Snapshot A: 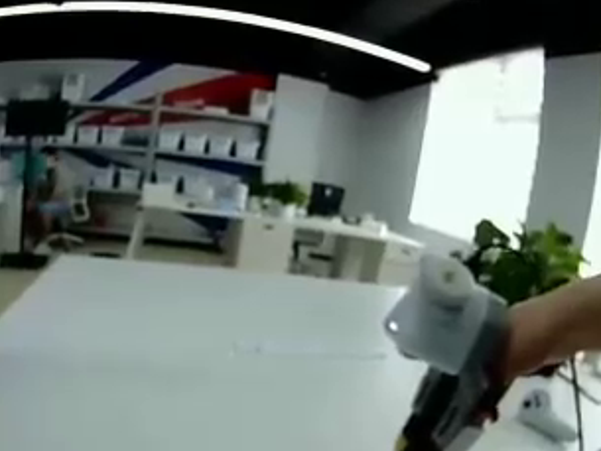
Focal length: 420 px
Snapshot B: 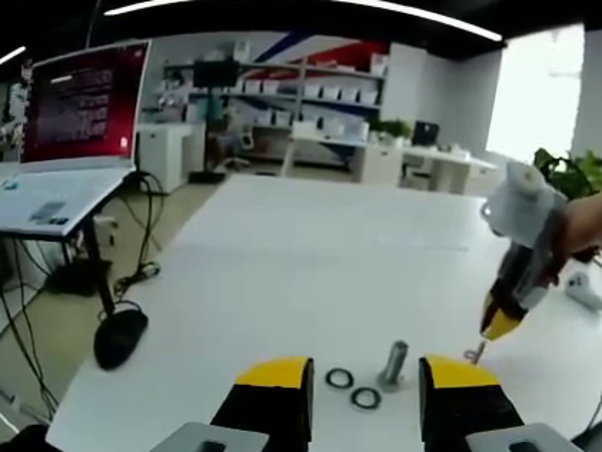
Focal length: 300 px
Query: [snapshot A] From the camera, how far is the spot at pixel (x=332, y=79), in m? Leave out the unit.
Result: 5.70
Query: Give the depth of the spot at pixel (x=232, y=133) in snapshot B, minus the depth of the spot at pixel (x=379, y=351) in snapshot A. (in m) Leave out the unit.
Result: 3.64
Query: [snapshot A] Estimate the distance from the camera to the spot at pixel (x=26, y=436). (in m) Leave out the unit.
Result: 0.34
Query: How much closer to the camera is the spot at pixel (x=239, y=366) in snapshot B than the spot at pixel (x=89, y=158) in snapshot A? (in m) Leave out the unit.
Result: 4.30
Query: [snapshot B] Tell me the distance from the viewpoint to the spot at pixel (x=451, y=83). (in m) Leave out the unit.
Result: 4.76
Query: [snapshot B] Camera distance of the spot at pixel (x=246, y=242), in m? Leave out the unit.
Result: 0.69
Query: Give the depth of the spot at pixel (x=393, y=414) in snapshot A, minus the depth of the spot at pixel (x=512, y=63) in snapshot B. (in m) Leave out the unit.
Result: -2.38
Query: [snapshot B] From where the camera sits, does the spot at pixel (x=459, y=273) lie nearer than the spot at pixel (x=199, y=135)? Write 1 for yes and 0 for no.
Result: 1
